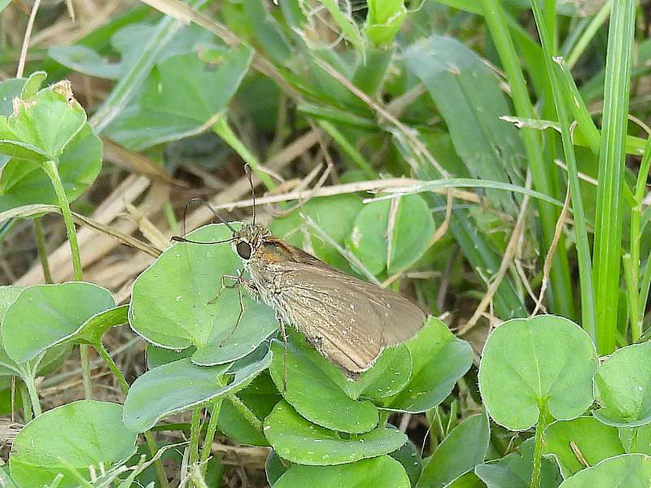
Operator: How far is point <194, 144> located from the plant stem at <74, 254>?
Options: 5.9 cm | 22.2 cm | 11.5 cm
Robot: 5.9 cm
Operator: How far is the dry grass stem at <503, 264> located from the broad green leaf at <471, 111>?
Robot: 2.1 cm
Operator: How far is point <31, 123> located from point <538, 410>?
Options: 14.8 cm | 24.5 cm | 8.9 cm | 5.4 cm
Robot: 5.4 cm
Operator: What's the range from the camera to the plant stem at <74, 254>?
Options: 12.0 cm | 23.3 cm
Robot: 12.0 cm
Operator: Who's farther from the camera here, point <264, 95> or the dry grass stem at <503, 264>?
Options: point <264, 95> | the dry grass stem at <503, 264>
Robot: point <264, 95>
